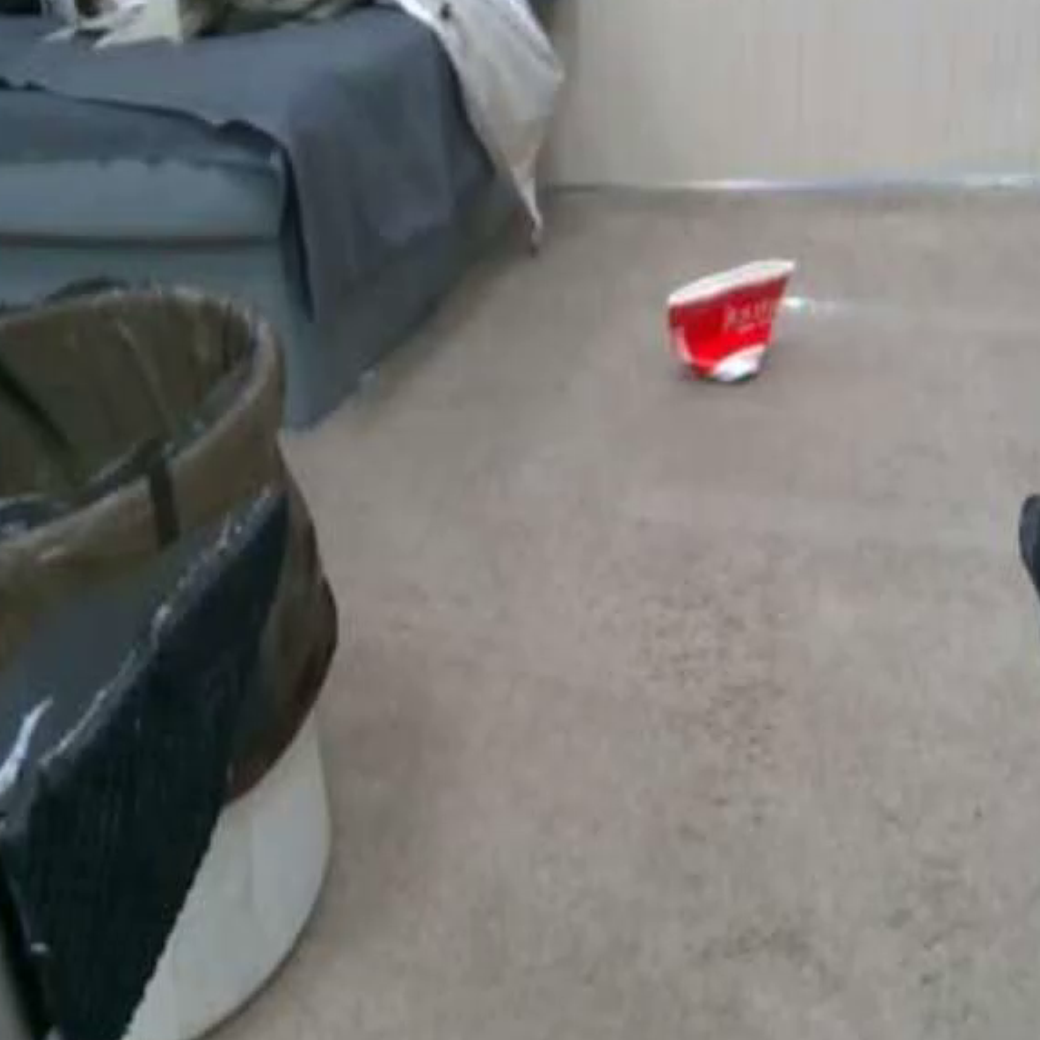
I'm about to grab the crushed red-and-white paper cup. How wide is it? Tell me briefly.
I'd say 0.117 m.
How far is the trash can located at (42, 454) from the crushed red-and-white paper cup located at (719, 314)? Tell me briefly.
About 0.654 m apart.
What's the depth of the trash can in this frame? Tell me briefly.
Roughly 0.525 m from the viewpoint.
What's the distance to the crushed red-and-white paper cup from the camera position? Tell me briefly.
0.950 m from the camera.
